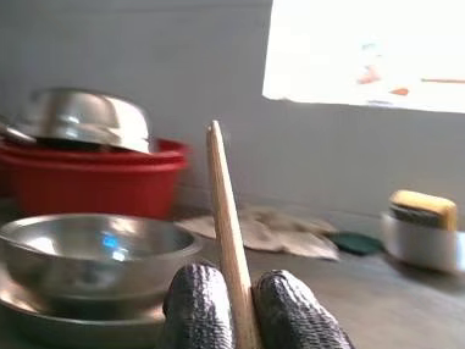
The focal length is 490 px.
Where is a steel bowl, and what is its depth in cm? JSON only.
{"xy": [59, 112], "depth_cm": 64.4}
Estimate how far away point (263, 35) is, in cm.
77.3
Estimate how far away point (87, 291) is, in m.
0.323
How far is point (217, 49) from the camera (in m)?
0.800
